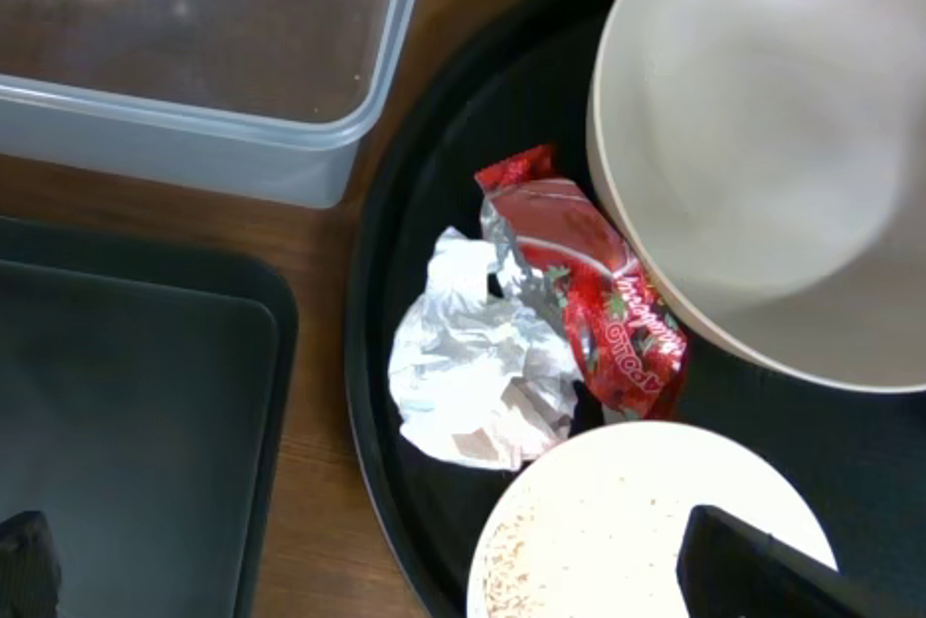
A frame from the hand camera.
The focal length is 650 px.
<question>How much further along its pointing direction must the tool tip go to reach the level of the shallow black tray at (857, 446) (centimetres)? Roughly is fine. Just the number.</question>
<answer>15</answer>
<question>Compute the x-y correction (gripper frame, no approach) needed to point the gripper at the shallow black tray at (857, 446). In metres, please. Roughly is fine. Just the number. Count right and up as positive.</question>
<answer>[0.21, -0.10]</answer>
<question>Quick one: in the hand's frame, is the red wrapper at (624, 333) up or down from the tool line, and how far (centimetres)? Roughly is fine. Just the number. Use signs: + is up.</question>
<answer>-4</answer>
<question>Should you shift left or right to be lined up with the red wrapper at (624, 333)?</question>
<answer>right</answer>
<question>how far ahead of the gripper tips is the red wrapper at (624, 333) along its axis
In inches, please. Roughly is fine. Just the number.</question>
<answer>6</answer>
